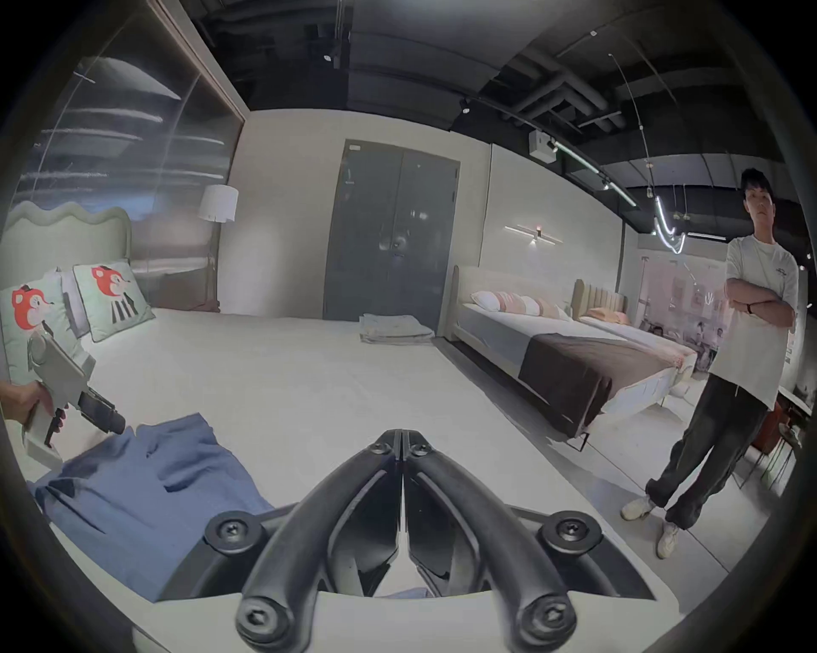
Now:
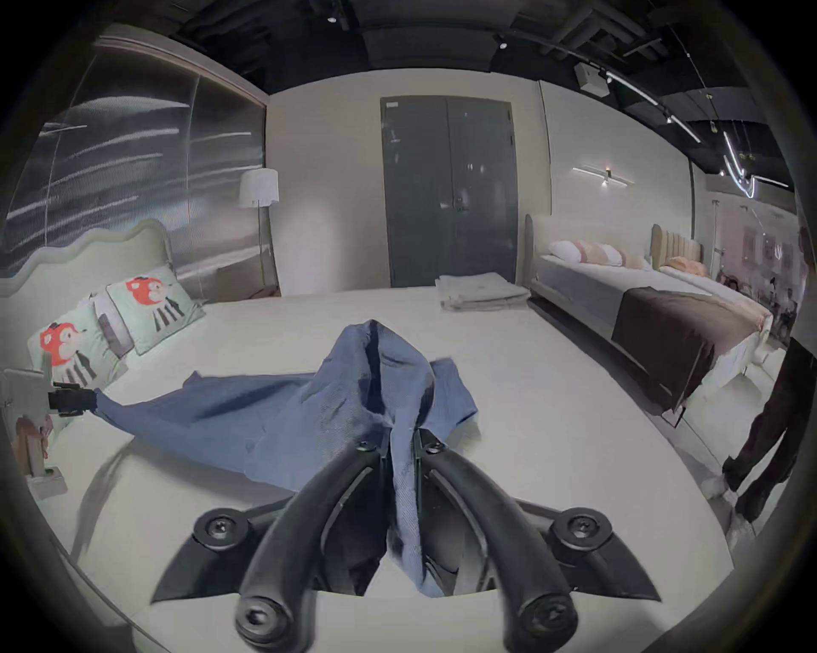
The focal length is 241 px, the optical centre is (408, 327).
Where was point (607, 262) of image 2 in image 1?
[525, 312]
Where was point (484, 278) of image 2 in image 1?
[400, 318]
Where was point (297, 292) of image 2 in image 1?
[235, 311]
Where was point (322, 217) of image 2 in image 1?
[268, 241]
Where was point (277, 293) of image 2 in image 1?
[217, 310]
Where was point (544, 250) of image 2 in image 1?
[466, 298]
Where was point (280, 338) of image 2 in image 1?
[227, 347]
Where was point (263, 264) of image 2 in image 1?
[207, 278]
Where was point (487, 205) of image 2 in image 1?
[421, 253]
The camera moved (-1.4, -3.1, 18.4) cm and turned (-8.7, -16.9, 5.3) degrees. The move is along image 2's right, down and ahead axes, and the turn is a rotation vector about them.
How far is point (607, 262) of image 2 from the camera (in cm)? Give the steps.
Same point in image 1: (525, 312)
Lens distortion: too large to triangulate
Estimated depth ~ 185.0 cm
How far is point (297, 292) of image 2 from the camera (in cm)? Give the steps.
Same point in image 1: (235, 311)
Lens distortion: too large to triangulate
Estimated depth ~ 267.2 cm
